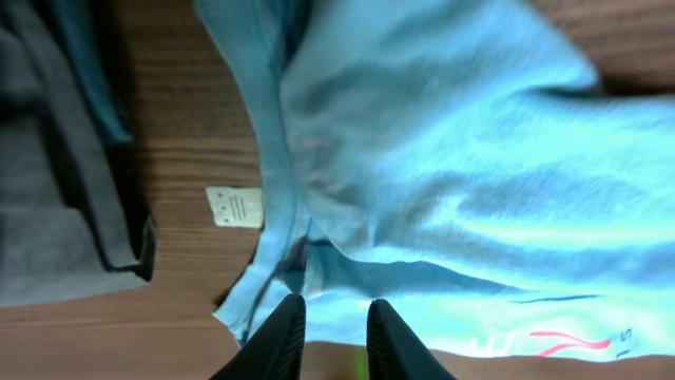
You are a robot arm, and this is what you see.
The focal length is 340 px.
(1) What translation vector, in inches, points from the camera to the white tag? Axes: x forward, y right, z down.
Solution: (6.1, -1.9, 0.2)
